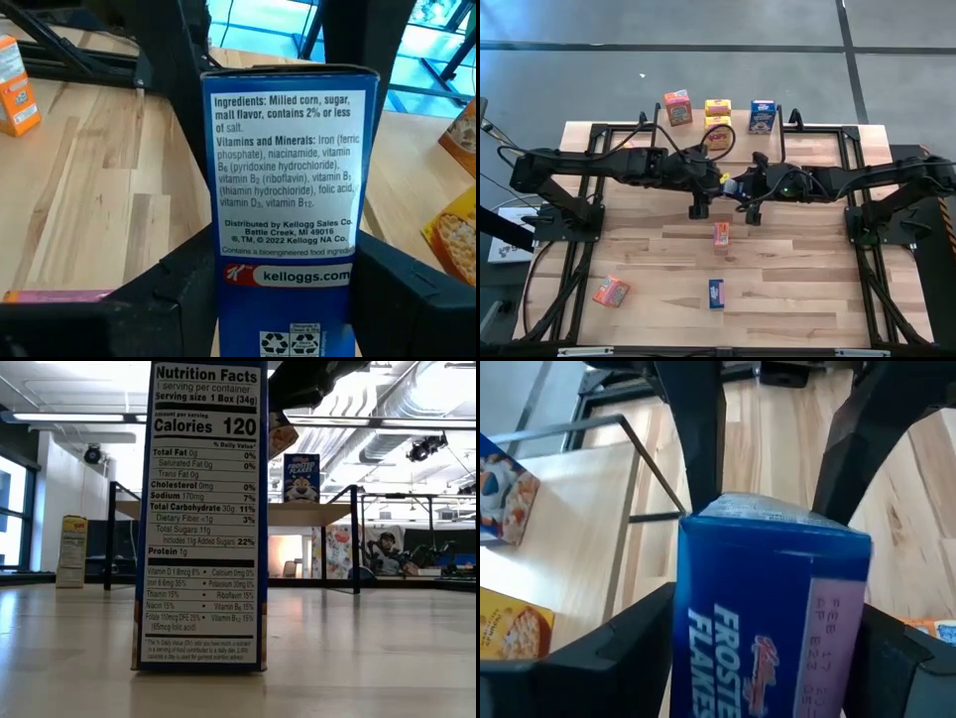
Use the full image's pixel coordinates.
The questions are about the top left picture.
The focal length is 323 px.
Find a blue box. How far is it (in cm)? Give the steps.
Position in the image: (287, 188)
Endpoints: (212, 211), (361, 211)
Apparent size = 361 - 212 = 149 px
True size ≈ 3.8 cm
Depth = focal length * true size / apparent size = 323 * 3.8 / 149 = 8.2 cm
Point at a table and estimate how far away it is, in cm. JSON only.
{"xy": [76, 199], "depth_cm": 37.8}
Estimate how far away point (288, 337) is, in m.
0.091
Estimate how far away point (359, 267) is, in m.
0.081
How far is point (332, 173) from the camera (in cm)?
7.9
